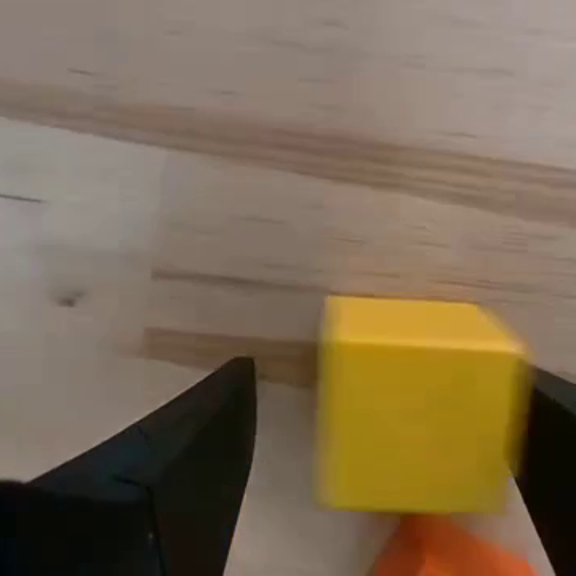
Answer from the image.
> Can you estimate how wide the yellow block actually is, in centimeters? Use a full sentence.
The physical width of the yellow block comes out to 3.4 cm.
